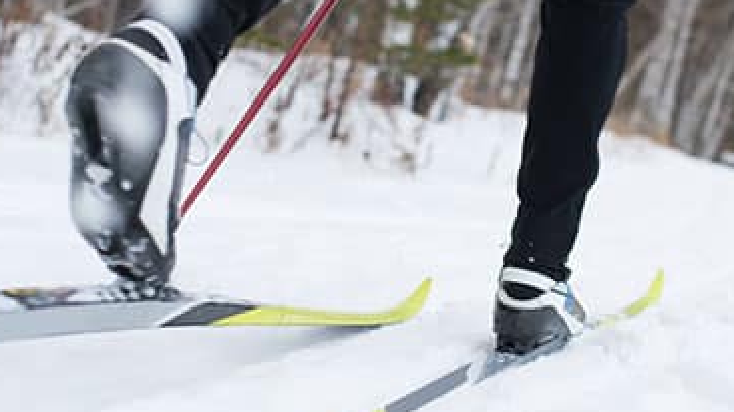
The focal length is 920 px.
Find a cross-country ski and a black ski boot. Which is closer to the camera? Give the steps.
Cross-country ski: at (473, 372), depth: about 149.8 cm
Black ski boot: at (131, 151), depth: about 109.2 cm
Comparison: 109.2 < 149.8
Closer: black ski boot
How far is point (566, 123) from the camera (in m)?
1.598
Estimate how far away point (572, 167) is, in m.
1.608
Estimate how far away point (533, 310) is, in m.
1.641
